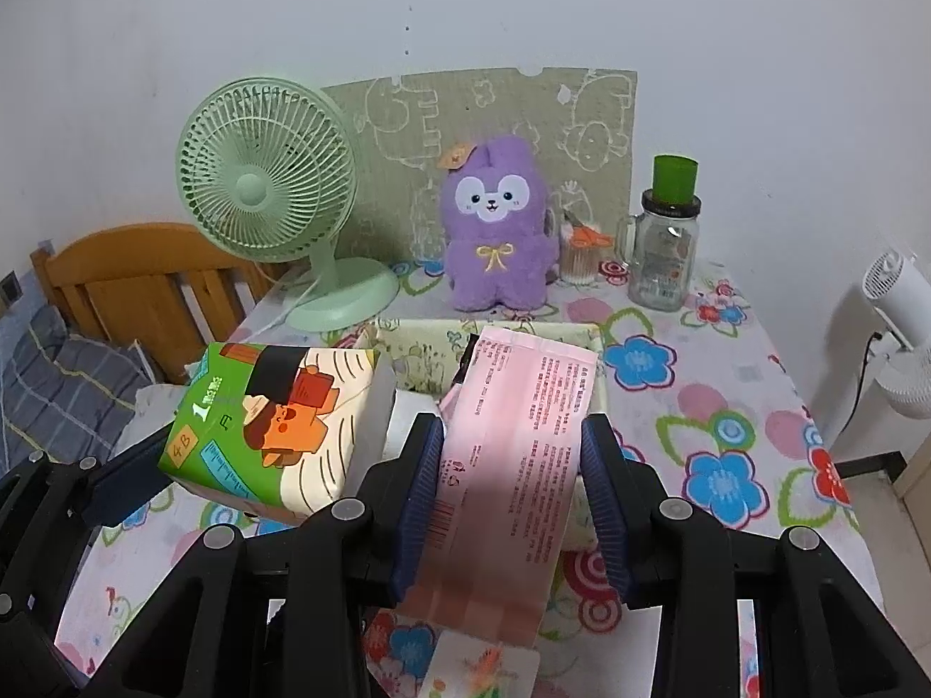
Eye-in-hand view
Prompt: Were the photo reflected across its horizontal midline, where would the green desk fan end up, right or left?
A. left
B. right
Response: A

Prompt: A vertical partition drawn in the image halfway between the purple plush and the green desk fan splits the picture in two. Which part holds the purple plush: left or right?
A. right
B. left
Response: A

